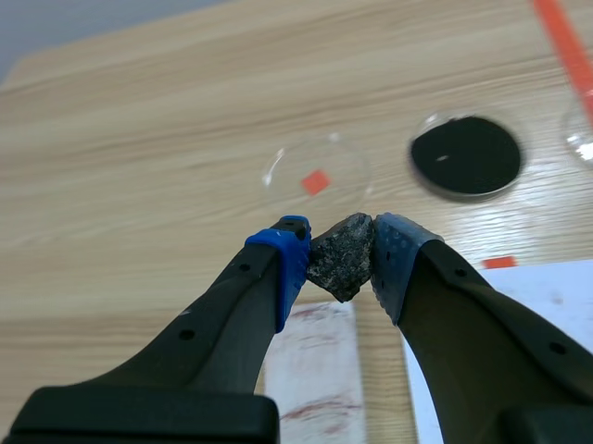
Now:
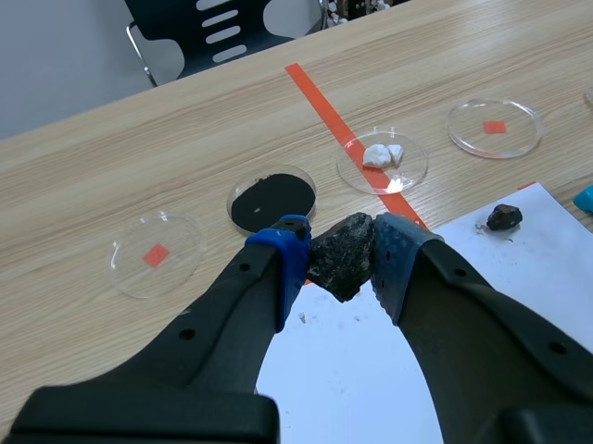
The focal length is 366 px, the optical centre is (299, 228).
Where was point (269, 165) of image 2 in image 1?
[468, 102]
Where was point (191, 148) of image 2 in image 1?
[372, 60]
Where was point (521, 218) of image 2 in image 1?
out of view
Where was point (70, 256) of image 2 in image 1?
[228, 160]
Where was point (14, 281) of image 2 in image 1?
[174, 172]
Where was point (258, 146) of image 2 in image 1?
[456, 74]
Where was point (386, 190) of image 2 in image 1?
out of view
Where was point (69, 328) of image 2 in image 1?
[220, 237]
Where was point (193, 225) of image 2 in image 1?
[361, 157]
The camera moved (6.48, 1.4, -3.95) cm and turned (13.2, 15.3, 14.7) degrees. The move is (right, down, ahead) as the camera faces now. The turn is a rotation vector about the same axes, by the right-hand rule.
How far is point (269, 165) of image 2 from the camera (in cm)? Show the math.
In image 1: (468, 102)
Lens distortion: small
With the camera's turn undone = (468, 102) rotated by (-13.2, -15.3, -14.7) degrees = (333, 174)
Disparity in x = 333 - 269 = 64 px
Pixels from centre = 333 - 299 = 34 px
Depth = (focal length * move right - pixels from centre * move ahead) / disparity = (366 * 6.48 - 34 * (-3.95)) / 64 = (2371.68 - (-134.3)) / 64 = 2505.98 / 64 = 39.2 cm
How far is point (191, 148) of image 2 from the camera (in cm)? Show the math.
In image 1: (372, 60)
Lens distortion: small
With the camera's turn undone = (372, 60) rotated by (-13.2, -15.3, -14.7) degrees = (241, 154)
Disparity in x = 241 - 191 = 50 px
Pixels from centre = 241 - 299 = -58 px
Depth = (focal length * move right - pixels from centre * move ahead) / disparity = (366 * 6.48 - (-58) * (-3.95)) / 50 = (2371.68 - 229.1) / 50 = 2142.58 / 50 = 42.9 cm
